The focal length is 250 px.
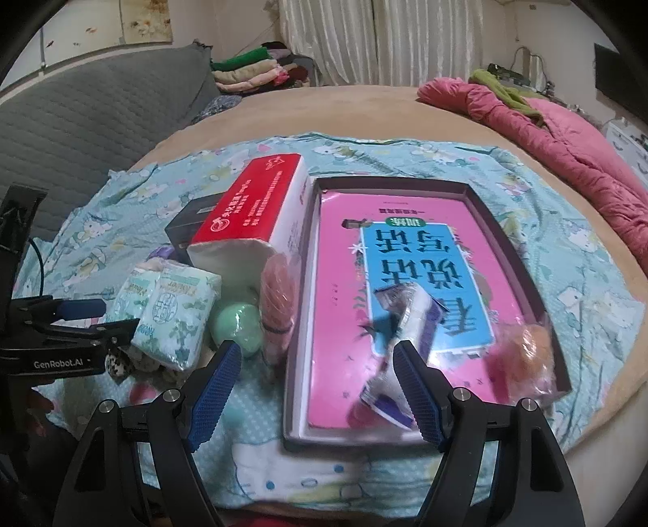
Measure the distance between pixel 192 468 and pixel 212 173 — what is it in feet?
1.76

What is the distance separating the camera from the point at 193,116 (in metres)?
1.07

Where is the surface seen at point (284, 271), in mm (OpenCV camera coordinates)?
(-20, -3, 140)

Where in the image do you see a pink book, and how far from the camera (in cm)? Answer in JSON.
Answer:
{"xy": [336, 324], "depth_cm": 20.5}

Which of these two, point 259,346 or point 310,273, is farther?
point 310,273

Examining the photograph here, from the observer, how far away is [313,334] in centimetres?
20.1

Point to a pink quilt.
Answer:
(567, 150)

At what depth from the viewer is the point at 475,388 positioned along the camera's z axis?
0.504 ft

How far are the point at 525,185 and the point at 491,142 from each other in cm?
31.2

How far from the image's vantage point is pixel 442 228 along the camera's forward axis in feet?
0.91

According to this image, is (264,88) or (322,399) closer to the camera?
(322,399)

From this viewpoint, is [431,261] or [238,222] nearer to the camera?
[238,222]

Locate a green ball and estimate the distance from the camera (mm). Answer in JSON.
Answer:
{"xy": [237, 324], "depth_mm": 174}

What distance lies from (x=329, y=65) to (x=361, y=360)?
9.357ft

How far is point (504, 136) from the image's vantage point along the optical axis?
0.58 meters

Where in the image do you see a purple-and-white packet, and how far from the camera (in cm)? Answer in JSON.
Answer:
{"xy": [405, 324], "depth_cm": 15.5}

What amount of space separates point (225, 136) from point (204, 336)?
28.36 inches

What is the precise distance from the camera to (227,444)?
0.15 m

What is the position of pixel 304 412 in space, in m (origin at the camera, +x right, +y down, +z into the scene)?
(-0.010, 0.092, 0.153)

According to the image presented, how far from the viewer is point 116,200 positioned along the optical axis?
452 mm

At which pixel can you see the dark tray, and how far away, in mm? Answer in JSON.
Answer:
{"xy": [523, 280], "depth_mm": 192}

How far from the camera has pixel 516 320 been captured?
0.18 m
